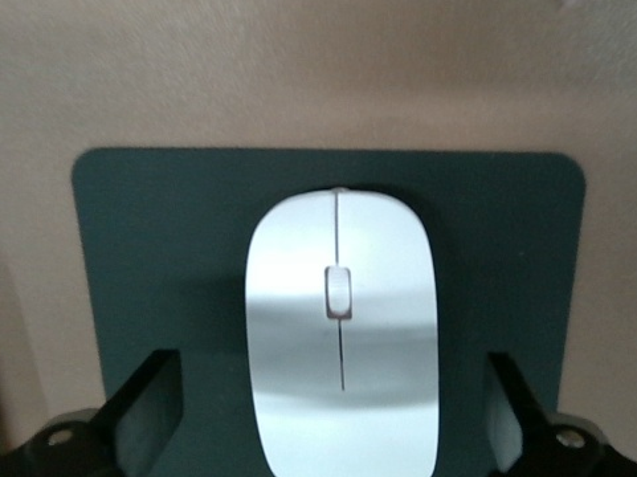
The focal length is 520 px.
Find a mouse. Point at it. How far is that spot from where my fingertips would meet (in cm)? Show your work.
Where the fingertips would meet: pixel (332, 380), depth: about 16.4 cm
Mouse: pixel (341, 285), depth: about 14.9 cm
Ahead = object depth - fingertip depth = 14.9 - 16.4 = -1.5 cm
Right of the fingertips: about 0.4 cm
Down from the fingertips: about -3.3 cm
Straight-line distance = sqrt(ahead^2 + right^2 + down^2) = sqrt((-1.5)^2 + 0.4^2 + (-3.3)^2) = 3.6 cm
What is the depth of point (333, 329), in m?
0.152
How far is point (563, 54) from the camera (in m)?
0.151
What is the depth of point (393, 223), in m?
0.148
